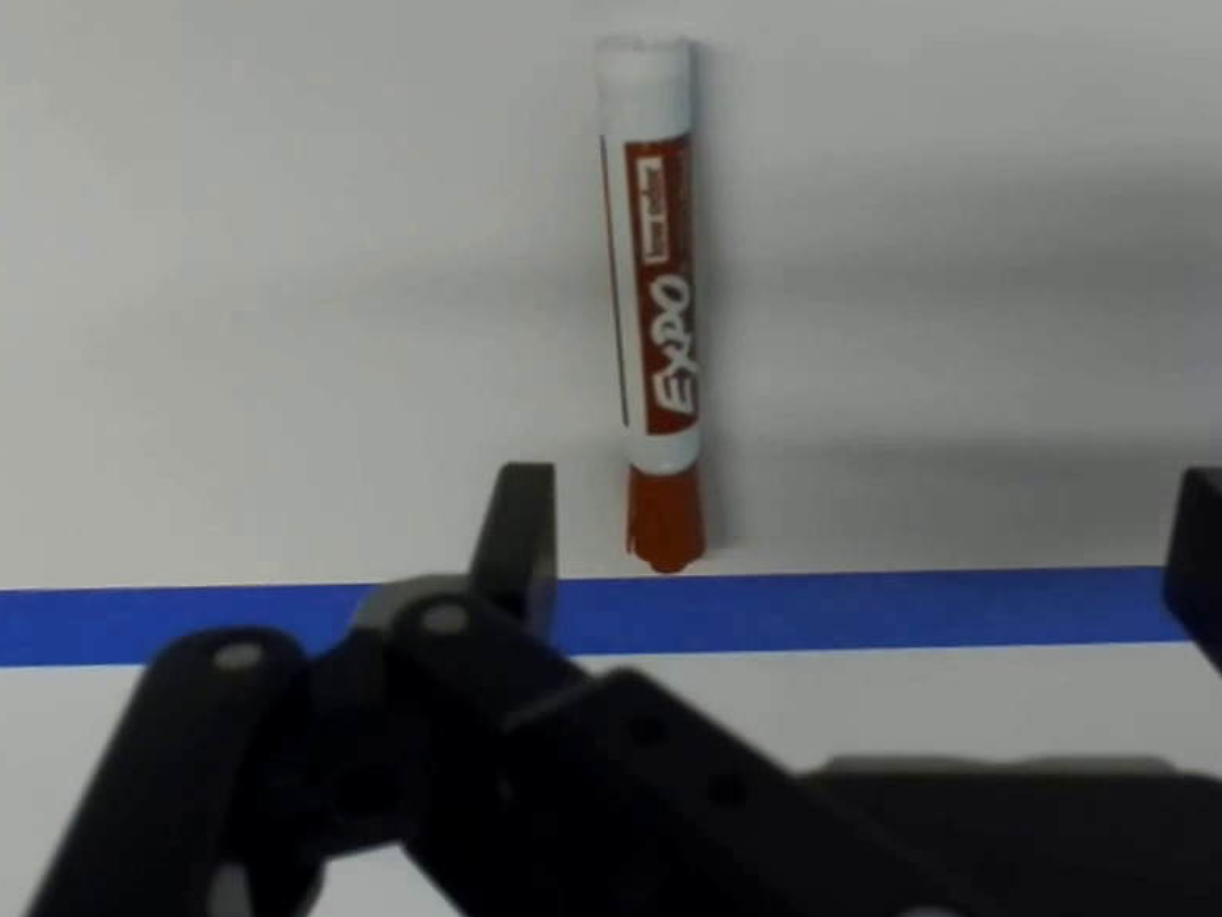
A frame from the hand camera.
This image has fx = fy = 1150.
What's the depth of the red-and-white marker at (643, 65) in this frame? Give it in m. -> 0.23 metres
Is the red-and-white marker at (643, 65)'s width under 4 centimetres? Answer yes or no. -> Yes
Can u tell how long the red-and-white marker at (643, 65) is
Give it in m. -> 0.12 metres
